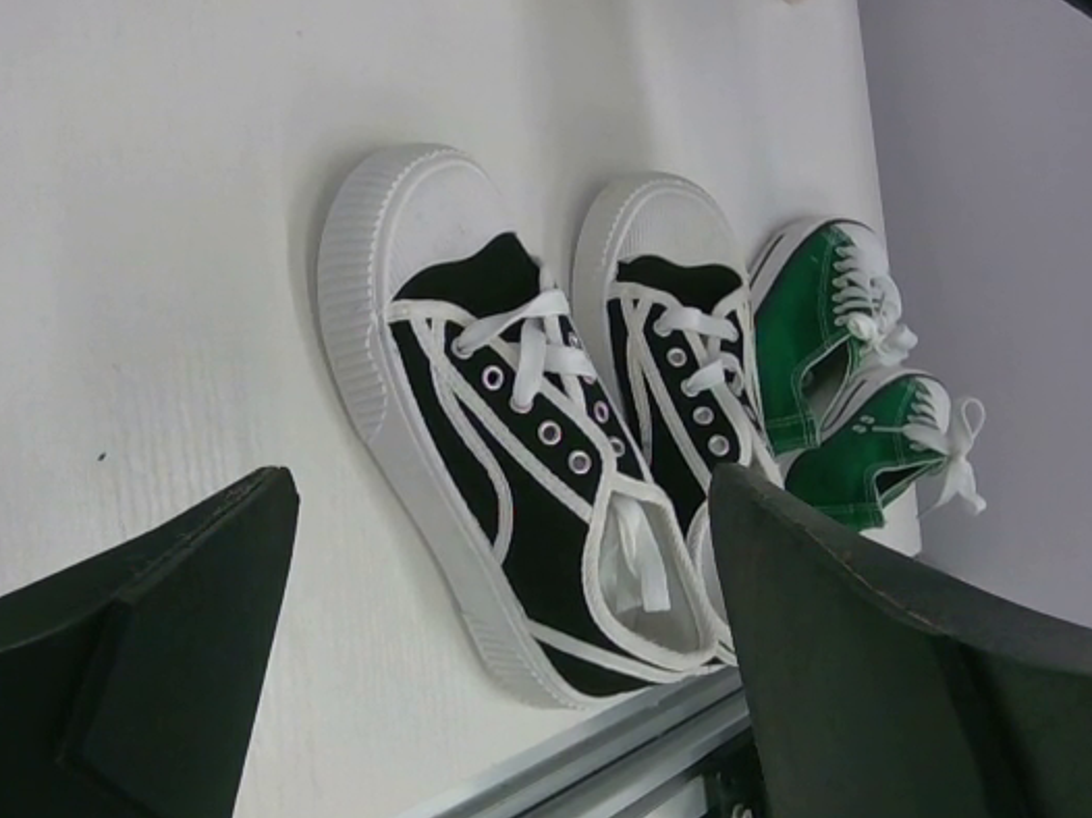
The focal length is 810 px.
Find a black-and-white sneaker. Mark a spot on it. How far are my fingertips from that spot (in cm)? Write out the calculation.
Where the fingertips would meet: pixel (499, 488), depth ≈ 14.9 cm
Black-and-white sneaker: pixel (476, 401), depth ≈ 29.8 cm
Forward = object depth - fingertip depth = 29.8 - 14.9 = 14.9 cm
Right of the fingertips ≈ -0.7 cm
Down from the fingertips ≈ -1.2 cm
Distance = √(forward² + right² + down²) = √(14.9² + (-0.7)² + (-1.2)²) = 15.0 cm
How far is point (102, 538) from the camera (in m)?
0.256
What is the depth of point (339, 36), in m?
0.333
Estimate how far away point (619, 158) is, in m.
0.451
